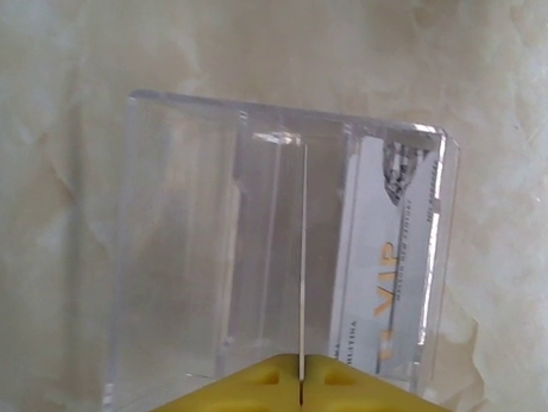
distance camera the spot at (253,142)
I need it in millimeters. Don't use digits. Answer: two hundred one millimetres
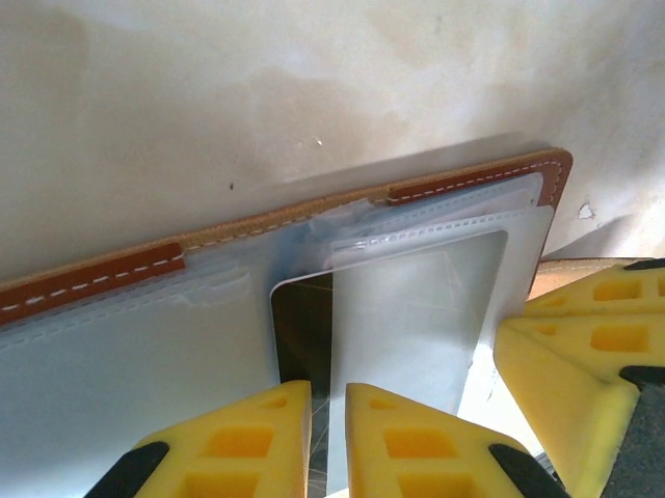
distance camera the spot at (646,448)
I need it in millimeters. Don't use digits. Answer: seventy-five millimetres
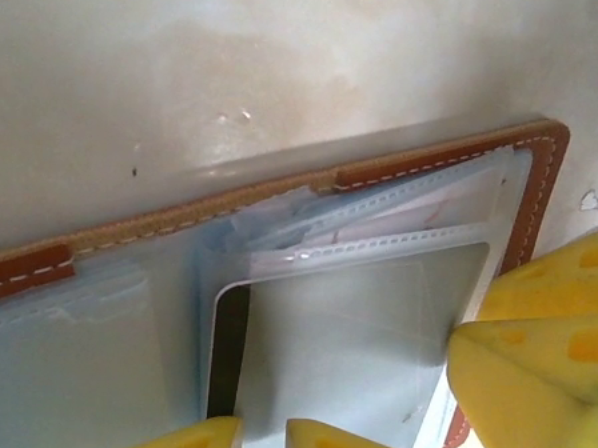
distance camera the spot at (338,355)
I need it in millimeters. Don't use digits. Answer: one hundred two millimetres
